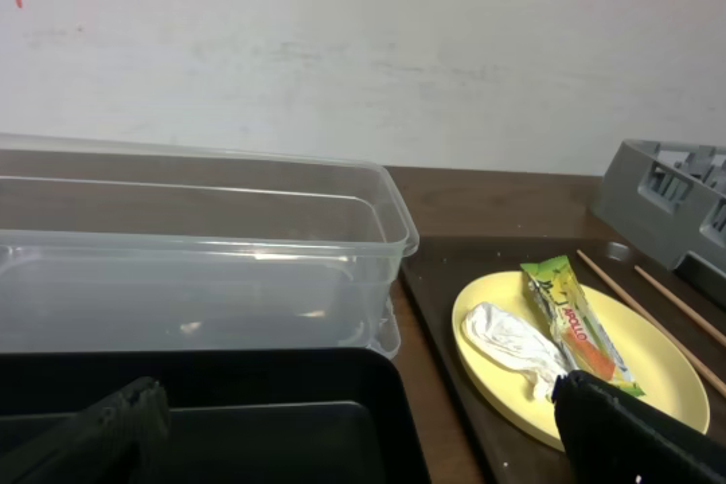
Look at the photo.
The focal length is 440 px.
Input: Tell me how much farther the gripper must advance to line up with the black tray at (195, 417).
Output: 0.117 metres.
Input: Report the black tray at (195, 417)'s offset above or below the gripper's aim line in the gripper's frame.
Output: Down: 0.136 metres.
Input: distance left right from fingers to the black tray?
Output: Left: 0.097 metres.
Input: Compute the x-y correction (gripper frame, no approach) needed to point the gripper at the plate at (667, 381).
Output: Right: 0.237 metres, down: 0.169 metres.
